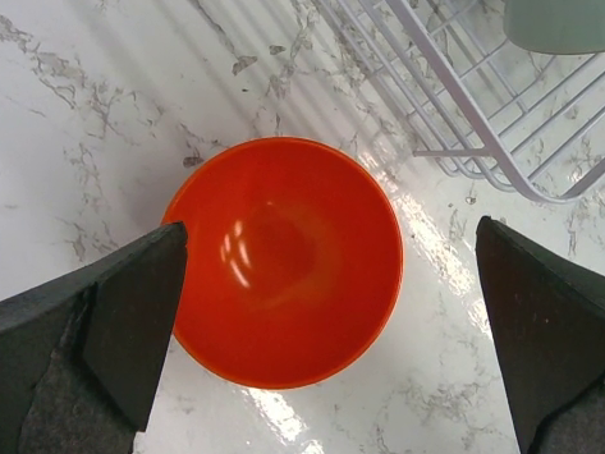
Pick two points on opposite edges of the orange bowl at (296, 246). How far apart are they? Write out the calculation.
Physical span ≈ 11.1 cm
Edges: (272, 139), (297, 385)
Span in the image = √((297 - 272)² + (385 - 139)²) = 247 px
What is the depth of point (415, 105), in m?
0.303
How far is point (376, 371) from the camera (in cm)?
28.9
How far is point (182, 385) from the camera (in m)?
0.264
